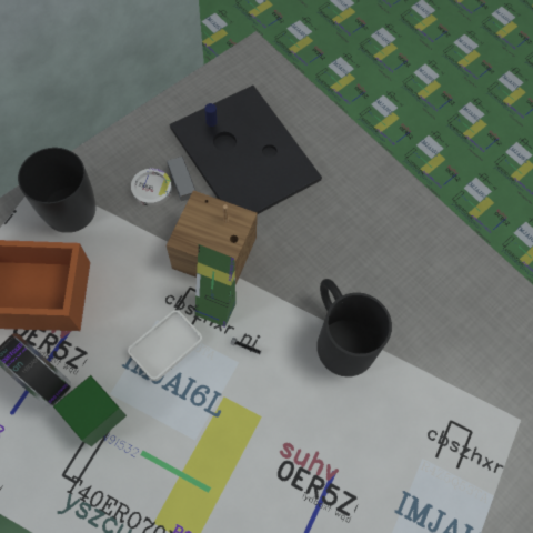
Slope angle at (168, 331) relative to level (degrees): 0
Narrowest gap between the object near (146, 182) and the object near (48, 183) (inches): 1.8
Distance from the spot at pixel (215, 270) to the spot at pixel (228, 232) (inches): 2.9
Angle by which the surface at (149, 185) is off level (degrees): 0
